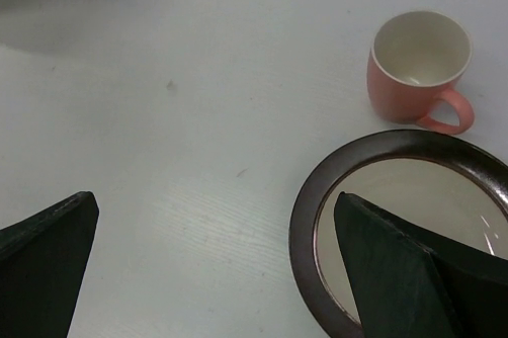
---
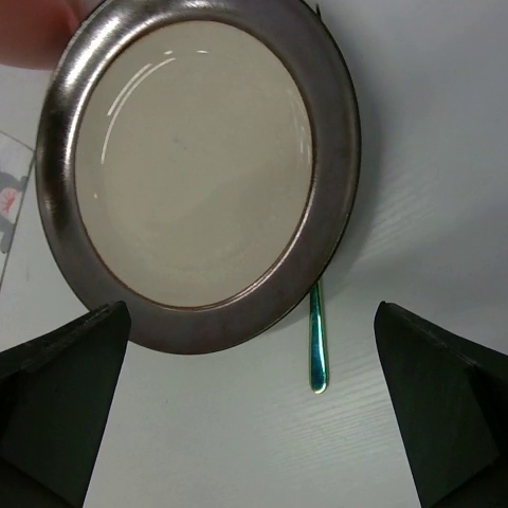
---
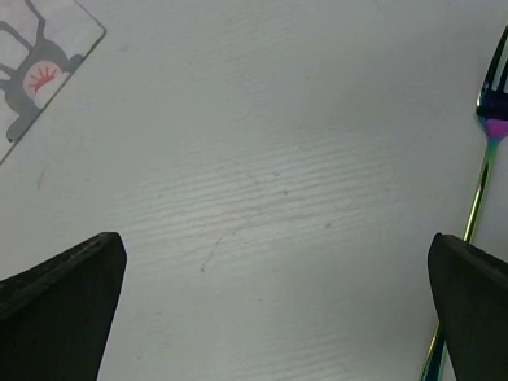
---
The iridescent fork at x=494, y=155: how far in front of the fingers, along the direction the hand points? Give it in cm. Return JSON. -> {"answer_cm": 9.4}
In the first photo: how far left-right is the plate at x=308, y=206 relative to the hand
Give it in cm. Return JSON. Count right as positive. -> {"right_cm": 9.3}
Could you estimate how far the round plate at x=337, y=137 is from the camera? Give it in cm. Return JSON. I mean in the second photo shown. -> {"answer_cm": 20.4}
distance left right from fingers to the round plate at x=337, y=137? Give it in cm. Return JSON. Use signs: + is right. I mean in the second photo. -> {"right_cm": 4.3}
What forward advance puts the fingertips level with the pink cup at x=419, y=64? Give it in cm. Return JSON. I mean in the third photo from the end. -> {"answer_cm": 23.8}
